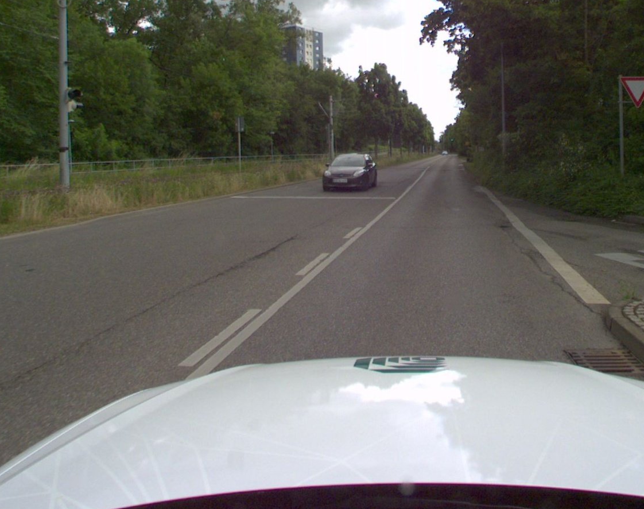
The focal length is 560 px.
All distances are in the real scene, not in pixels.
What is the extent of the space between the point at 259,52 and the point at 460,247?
5902cm

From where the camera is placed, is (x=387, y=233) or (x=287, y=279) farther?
(x=387, y=233)

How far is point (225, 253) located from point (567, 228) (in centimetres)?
660

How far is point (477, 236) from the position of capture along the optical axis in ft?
32.8

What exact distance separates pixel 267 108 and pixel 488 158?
3754 cm

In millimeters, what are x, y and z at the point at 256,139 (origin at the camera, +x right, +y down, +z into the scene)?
(-7411, -12585, 62288)

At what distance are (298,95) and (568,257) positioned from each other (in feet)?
223

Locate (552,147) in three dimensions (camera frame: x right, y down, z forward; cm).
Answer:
(766, -340, 1763)

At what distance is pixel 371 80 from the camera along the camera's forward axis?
55372 millimetres

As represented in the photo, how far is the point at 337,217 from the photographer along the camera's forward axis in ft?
44.7

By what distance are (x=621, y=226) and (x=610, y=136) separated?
188 inches

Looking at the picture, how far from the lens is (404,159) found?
253 ft

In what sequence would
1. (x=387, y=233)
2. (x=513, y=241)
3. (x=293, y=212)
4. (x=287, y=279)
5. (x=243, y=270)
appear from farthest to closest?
1. (x=293, y=212)
2. (x=387, y=233)
3. (x=513, y=241)
4. (x=243, y=270)
5. (x=287, y=279)

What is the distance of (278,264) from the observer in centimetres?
795

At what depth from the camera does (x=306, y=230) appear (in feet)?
36.5

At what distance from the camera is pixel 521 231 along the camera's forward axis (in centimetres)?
1046

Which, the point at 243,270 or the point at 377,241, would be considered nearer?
the point at 243,270

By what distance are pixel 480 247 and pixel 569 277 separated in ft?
7.64

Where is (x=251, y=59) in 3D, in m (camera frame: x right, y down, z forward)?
(-7.79, -20.52, 58.76)

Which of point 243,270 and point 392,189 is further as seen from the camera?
point 392,189

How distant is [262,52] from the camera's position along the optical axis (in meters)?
58.9

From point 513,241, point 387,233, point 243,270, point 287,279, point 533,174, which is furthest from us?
point 533,174

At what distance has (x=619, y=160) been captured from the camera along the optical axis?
1442 centimetres
